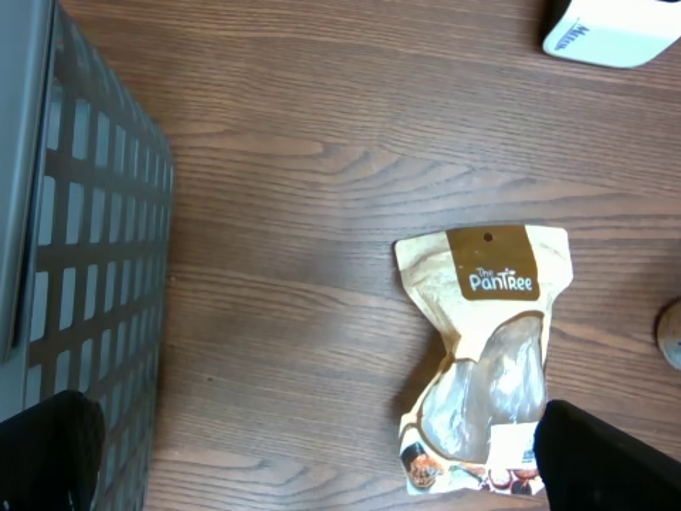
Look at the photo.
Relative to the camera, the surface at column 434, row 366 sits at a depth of 0.416 m.
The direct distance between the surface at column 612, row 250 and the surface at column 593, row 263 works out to 0.020 m.
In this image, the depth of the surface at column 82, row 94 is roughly 0.189 m.
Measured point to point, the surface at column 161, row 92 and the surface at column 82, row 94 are 0.233 m apart.
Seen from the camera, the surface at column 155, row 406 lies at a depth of 0.396 m.
